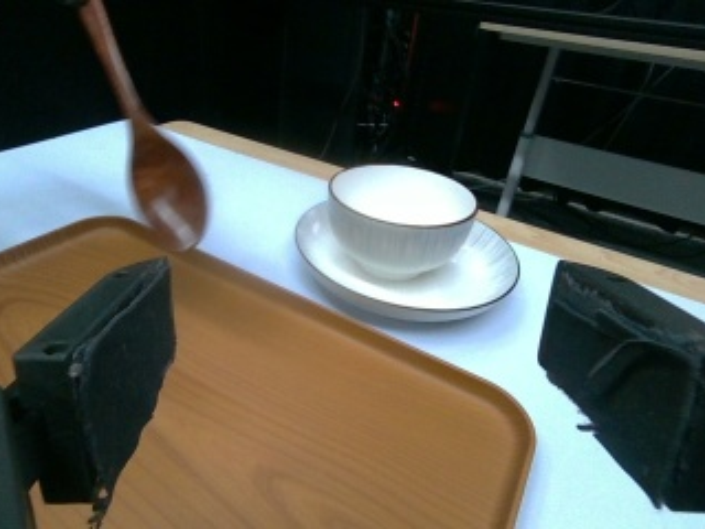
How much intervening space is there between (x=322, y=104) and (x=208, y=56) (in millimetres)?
450

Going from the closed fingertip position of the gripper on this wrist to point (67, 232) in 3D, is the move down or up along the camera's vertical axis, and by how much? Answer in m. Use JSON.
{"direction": "up", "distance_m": 0.035}

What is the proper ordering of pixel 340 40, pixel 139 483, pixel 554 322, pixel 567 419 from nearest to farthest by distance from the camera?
pixel 554 322 → pixel 139 483 → pixel 567 419 → pixel 340 40

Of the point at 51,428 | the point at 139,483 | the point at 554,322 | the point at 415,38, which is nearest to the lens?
the point at 51,428

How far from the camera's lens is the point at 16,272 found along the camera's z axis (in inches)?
13.17

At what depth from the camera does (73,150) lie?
54.2cm

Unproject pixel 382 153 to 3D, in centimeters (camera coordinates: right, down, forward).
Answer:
(12.6, -49.2, 213.8)

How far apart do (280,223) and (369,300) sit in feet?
0.548

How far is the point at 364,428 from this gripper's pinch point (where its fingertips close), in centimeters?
17.3

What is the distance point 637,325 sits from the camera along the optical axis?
7.7cm

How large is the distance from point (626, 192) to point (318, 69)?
1129mm

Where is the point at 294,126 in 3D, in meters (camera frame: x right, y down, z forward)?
(-0.220, -0.511, 1.763)

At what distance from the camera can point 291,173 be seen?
0.573 metres

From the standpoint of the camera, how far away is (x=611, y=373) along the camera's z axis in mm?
82

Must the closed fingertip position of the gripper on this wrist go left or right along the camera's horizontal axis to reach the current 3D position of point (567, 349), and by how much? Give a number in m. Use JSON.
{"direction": "right", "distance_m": 0.041}

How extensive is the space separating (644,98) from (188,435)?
77.49 inches

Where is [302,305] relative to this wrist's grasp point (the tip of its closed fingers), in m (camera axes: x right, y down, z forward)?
(-0.034, 0.020, 0.225)

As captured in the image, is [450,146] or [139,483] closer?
[139,483]

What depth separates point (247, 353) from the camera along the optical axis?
0.984ft

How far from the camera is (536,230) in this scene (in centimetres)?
55.9

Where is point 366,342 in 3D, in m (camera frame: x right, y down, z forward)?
(0.009, 0.052, 0.319)

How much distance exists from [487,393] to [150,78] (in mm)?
1245

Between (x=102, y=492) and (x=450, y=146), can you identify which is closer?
(x=102, y=492)

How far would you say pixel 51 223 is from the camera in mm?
402

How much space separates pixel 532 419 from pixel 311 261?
18.1 cm

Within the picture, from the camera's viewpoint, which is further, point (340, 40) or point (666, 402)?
point (340, 40)

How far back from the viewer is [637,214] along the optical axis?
2046 millimetres
